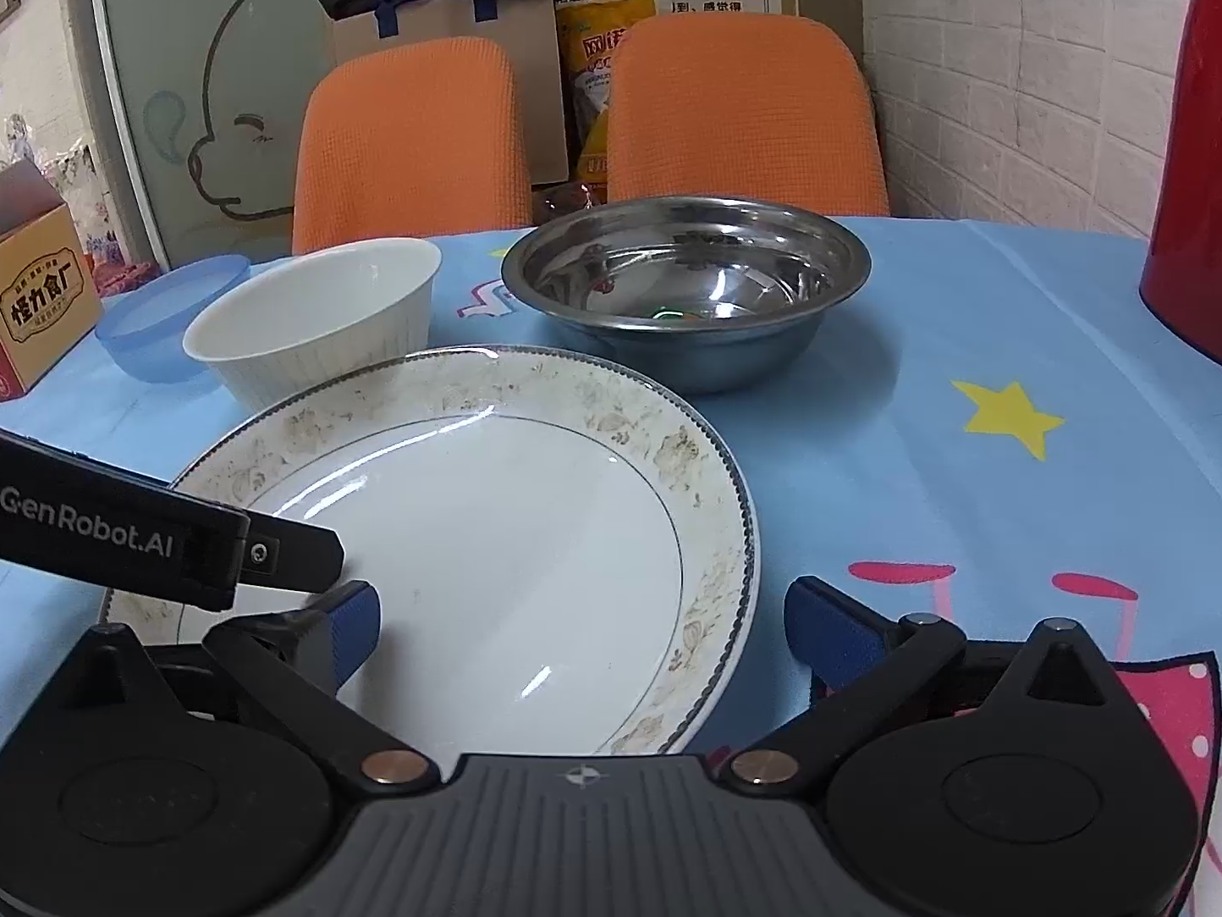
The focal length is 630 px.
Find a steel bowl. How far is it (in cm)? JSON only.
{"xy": [705, 295], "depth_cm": 27.0}
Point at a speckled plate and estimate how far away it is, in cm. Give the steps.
Location: (550, 525)
Edges: (373, 655), (690, 408)
Apparent size = √((690 - 373)² + (655 - 408)²) = 402 px
Real size ≈ 10.9 cm
Distance = focal length · real size / apparent size = 630 · 10.9 / 402 = 17.1 cm
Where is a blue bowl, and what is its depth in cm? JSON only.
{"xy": [173, 295], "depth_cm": 32.9}
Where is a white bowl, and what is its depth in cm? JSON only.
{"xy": [315, 318], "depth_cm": 28.6}
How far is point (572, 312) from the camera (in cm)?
20.8
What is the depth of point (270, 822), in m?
0.043
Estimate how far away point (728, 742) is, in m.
0.125
